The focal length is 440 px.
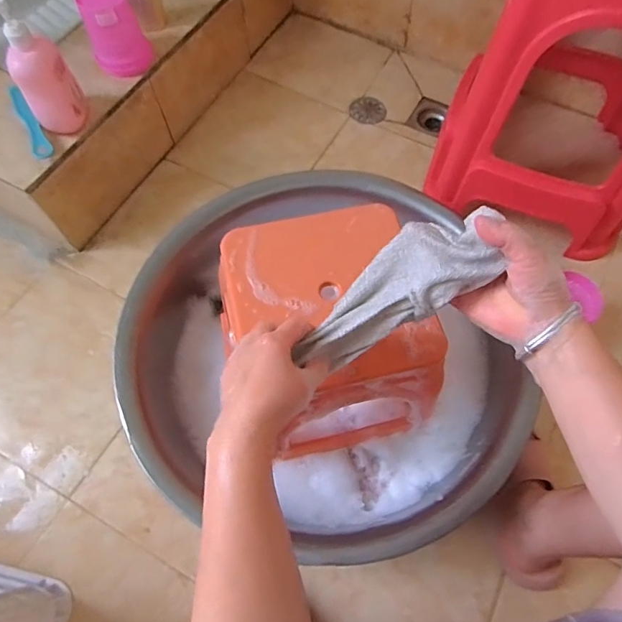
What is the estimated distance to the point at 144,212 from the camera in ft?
2.929

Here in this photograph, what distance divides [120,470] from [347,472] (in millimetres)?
344

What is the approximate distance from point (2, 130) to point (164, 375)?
1.575 feet

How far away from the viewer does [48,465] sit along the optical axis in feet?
2.234

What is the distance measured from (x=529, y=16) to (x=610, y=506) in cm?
59.3

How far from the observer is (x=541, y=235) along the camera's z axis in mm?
812

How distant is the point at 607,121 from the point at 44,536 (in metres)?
1.308

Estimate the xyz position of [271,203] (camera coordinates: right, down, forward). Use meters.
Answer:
(-0.061, -0.169, 0.724)

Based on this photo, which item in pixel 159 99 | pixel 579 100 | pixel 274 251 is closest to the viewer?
pixel 274 251

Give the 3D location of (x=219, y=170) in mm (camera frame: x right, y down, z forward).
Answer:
(-184, -283, 933)

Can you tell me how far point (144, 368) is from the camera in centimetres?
60.2

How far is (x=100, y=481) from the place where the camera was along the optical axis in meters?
0.665

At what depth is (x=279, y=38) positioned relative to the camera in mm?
1103

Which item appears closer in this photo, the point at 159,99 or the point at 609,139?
the point at 159,99

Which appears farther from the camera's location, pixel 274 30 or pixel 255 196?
pixel 274 30

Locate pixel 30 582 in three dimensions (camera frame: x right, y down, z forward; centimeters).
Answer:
(-37.1, 36.3, 59.2)

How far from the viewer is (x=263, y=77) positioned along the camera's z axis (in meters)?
1.049

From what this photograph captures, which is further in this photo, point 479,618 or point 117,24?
point 117,24

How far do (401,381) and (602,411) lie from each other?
0.212m

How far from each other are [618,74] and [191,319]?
0.961m

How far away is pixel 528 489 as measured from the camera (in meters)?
0.576

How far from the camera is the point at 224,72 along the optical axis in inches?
40.83

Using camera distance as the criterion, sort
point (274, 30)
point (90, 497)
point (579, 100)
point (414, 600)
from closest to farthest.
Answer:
point (414, 600), point (90, 497), point (579, 100), point (274, 30)
